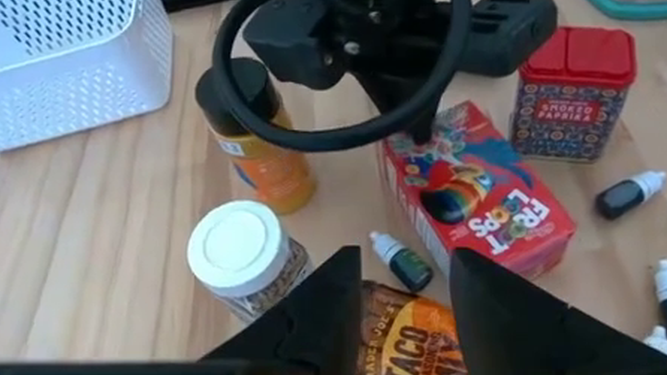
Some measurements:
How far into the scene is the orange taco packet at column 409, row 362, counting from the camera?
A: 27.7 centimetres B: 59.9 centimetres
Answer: A
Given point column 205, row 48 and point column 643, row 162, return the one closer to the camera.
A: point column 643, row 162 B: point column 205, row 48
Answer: A
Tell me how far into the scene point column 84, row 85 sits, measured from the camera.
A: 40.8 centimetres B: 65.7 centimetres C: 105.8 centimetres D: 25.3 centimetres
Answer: A
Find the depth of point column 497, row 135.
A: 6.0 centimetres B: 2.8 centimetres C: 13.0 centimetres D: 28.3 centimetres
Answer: D
